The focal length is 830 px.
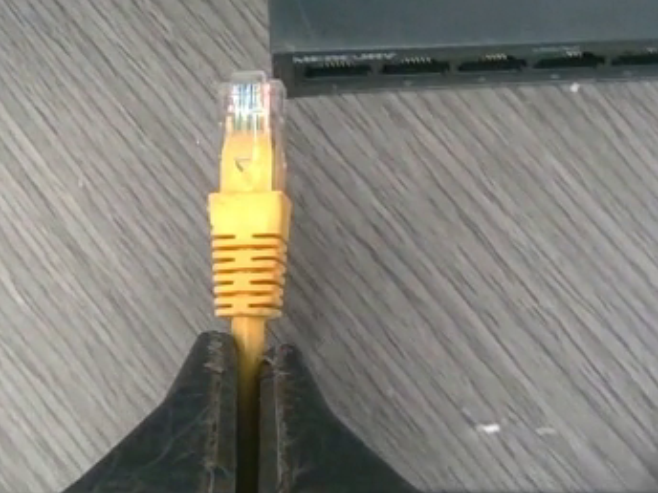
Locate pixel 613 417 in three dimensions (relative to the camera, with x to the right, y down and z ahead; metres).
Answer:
(0.055, 0.033, 0.163)

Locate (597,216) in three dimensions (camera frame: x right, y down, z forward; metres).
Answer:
(0.053, -0.006, 0.168)

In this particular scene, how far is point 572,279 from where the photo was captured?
166 millimetres

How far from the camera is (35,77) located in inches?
6.58

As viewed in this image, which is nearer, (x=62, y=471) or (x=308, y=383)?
(x=308, y=383)

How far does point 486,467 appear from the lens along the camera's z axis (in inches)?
6.32

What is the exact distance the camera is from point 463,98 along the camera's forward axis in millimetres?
170

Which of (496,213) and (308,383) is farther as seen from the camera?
(496,213)

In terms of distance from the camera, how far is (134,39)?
0.555ft

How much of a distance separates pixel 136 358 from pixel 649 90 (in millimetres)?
116

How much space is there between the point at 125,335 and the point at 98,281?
1.2cm

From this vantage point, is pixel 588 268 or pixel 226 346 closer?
pixel 226 346

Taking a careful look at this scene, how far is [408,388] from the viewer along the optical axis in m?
0.162

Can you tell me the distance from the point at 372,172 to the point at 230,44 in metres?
0.039

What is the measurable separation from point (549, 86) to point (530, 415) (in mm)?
66

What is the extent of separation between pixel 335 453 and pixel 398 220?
0.265ft

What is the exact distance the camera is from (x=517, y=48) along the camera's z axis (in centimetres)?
14.8

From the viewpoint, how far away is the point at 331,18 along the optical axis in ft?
0.477

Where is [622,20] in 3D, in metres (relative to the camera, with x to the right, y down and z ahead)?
(0.051, -0.039, 0.148)

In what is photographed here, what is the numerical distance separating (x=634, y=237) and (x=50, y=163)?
0.386 ft

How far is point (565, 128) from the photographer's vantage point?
0.170 meters
